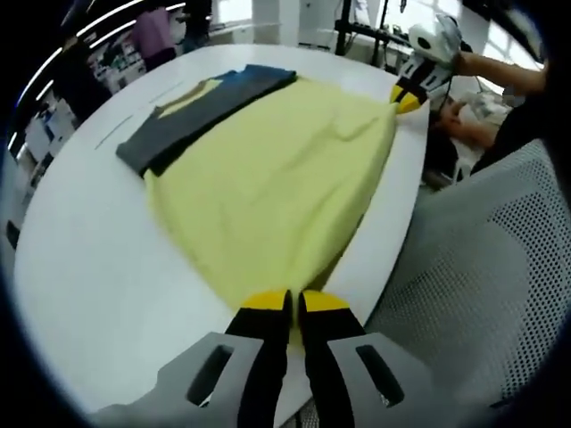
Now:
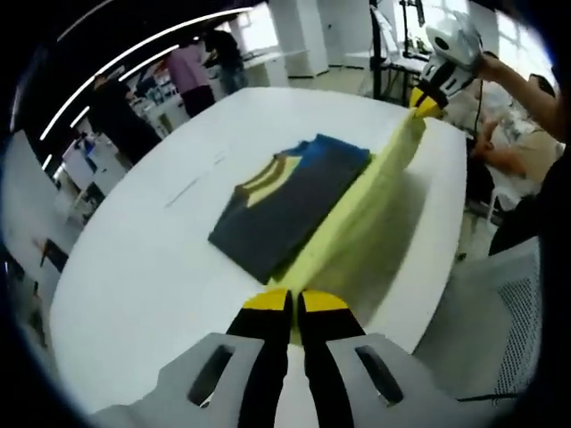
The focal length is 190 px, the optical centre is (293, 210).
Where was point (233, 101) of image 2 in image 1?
[191, 55]
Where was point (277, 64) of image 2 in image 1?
[246, 34]
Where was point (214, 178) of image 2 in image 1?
[144, 113]
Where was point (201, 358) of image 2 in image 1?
on the gripper
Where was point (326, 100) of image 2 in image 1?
[279, 50]
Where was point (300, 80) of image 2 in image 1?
hidden
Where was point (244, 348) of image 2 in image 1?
on the gripper
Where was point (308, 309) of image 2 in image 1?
on the gripper
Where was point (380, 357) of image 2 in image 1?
on the gripper
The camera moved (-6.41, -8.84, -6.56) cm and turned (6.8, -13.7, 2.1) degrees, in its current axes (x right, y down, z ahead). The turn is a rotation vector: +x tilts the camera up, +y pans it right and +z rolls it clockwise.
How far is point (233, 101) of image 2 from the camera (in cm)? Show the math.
Same point in image 1: (191, 55)
Lens distortion: too large to triangulate
Estimated depth ≈ 84.5 cm
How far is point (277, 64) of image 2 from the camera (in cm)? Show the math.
Same point in image 1: (246, 34)
Lens distortion: too large to triangulate
Estimated depth ≈ 240.8 cm
